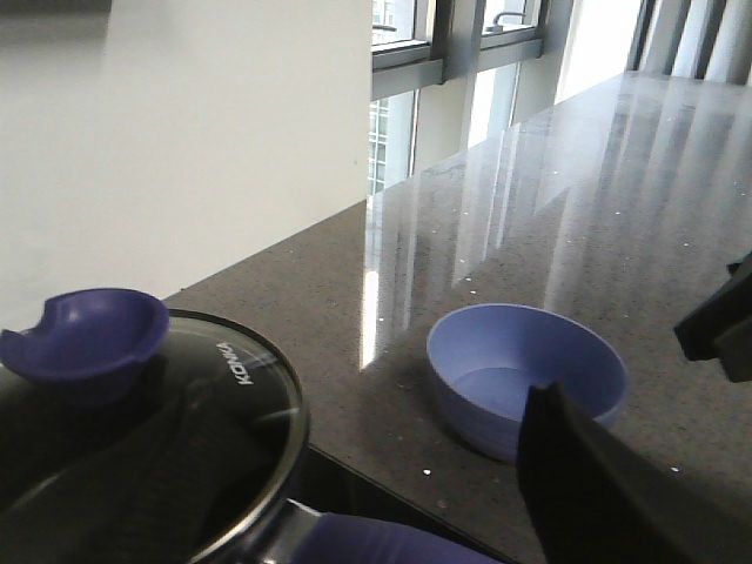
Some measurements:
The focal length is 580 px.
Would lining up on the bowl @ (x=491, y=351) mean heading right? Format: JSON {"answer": true}
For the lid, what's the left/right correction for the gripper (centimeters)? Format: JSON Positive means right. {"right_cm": -3.0}
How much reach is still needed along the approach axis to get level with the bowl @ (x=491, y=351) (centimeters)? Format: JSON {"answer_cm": 34.3}
